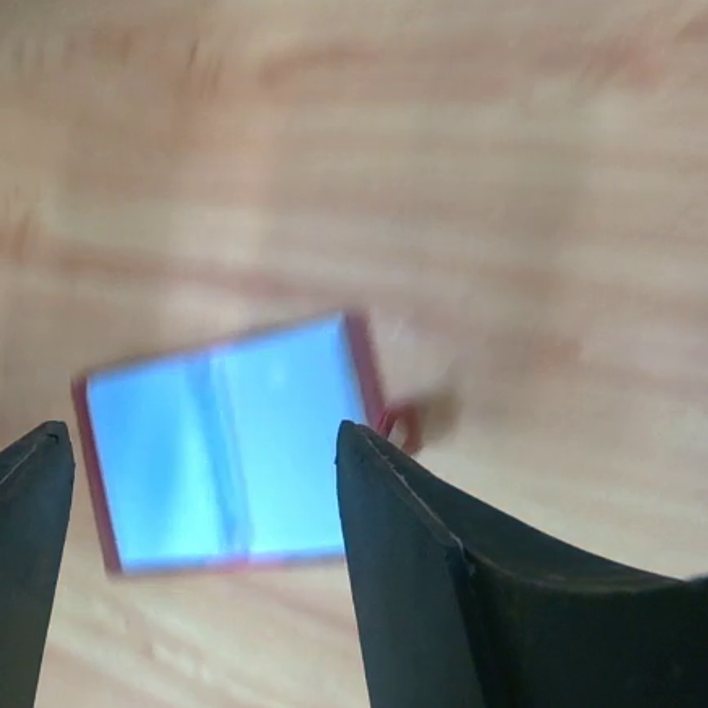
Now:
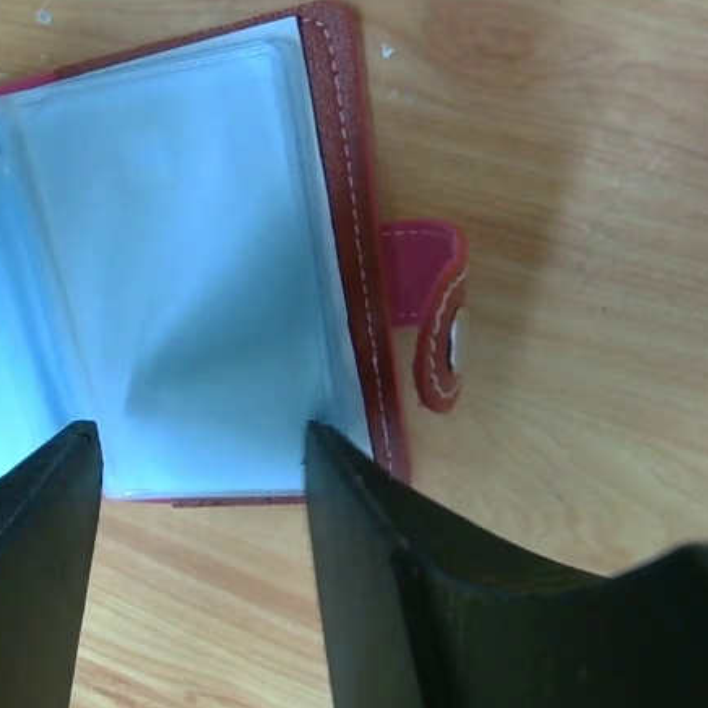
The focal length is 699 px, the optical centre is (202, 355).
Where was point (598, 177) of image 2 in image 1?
[497, 378]
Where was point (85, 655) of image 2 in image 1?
[239, 692]
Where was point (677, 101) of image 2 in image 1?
[522, 345]
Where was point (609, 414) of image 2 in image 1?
[530, 494]
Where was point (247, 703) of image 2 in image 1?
out of view
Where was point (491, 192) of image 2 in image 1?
[453, 387]
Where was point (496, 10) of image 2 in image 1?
[442, 312]
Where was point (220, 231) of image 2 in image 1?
[330, 409]
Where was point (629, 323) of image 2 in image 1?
[527, 445]
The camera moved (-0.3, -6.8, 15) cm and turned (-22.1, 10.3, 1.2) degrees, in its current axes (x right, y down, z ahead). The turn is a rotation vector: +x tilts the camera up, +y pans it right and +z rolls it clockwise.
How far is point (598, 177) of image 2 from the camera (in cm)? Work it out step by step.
In image 1: (497, 378)
Lens distortion: small
Corrected for the turn = (497, 378) rotated by (22.1, -10.3, -1.2) degrees = (368, 99)
Disparity in x = 368 - 598 = -230 px
Pixels from centre = 368 - 202 = 166 px
Depth = (focal length * move right - pixels from centre * move ahead) / disparity = (699 * (-0.3) - 166 * 15) / (-230) = (-209.7 - 2490) / (-230) = -2699.7 / (-230) = 11.7 cm
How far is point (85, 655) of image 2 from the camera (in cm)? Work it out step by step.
In image 1: (239, 692)
Lens distortion: small
Corrected for the turn = (239, 692) rotated by (22.1, -10.3, -1.2) degrees = (118, 400)
Disparity in y = 400 - 655 = -255 px
Pixels from centre = 400 - 355 = 45 px
Depth = (focal length * move down - pixels from centre * move ahead) / disparity = (699 * (-6.8) - 45 * 15) / (-255) = (-4753.2 - 675) / (-255) = -5428.2 / (-255) = 21.3 cm
